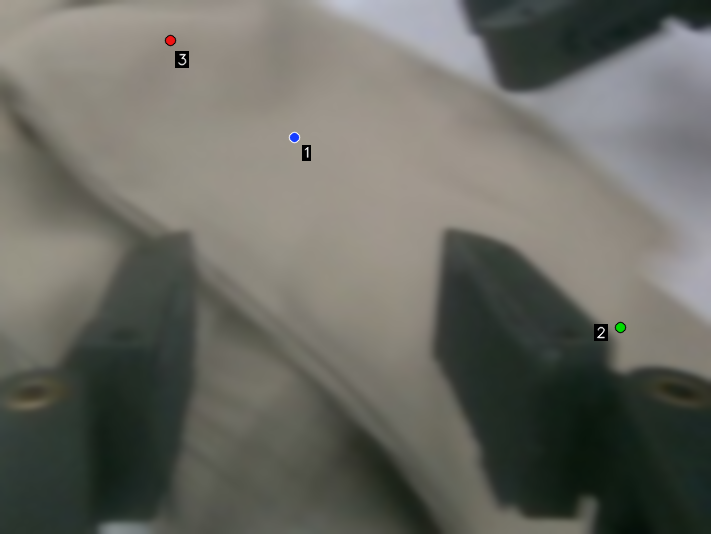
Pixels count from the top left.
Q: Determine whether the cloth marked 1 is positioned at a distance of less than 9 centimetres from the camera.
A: no
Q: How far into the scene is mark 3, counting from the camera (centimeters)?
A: 16.6 centimetres
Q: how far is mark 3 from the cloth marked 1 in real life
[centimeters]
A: 4.3 centimetres
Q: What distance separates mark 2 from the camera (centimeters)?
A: 18.0 centimetres
